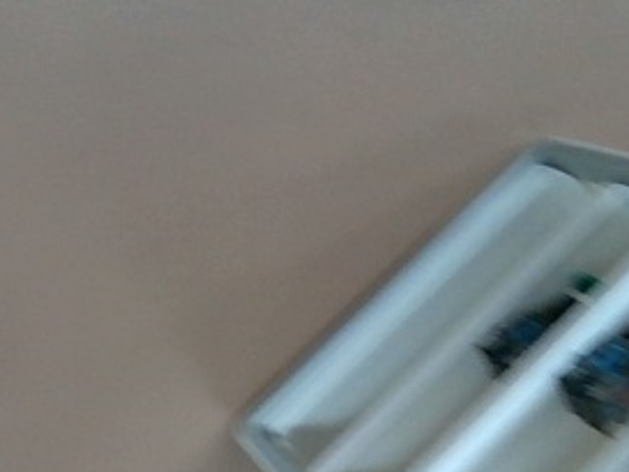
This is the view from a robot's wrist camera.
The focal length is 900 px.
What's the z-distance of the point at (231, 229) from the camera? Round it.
about 21 inches
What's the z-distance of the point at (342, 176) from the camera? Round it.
about 22 inches
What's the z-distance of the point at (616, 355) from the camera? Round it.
about 19 inches
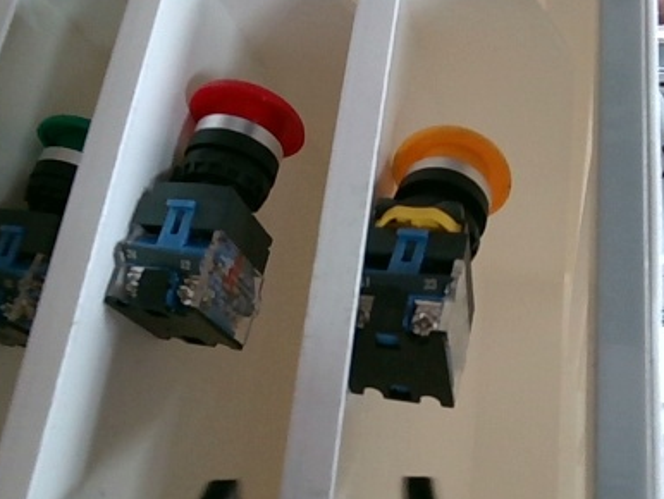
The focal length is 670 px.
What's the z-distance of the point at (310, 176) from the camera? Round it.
about 9 inches
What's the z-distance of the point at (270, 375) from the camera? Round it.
about 8 inches
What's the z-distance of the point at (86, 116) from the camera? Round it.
about 10 inches
